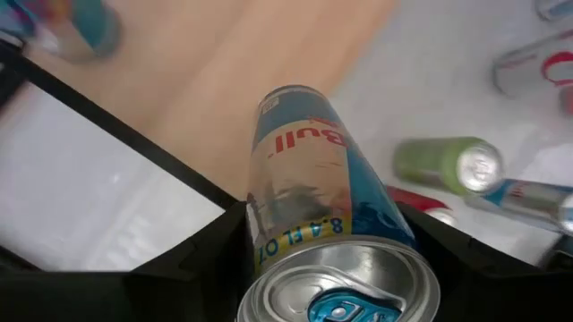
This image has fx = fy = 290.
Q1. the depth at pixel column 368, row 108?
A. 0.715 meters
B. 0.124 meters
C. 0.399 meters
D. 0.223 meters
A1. C

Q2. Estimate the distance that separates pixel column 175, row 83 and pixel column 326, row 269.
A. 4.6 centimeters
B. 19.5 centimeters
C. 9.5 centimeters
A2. B

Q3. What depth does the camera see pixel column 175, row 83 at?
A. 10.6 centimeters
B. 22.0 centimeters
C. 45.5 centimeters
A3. B

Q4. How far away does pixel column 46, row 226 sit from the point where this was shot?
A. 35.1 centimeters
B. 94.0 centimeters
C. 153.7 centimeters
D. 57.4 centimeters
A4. A

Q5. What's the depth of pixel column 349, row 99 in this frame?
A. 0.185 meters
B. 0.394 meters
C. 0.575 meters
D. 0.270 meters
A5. B

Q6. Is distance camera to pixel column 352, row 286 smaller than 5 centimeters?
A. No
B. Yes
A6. A

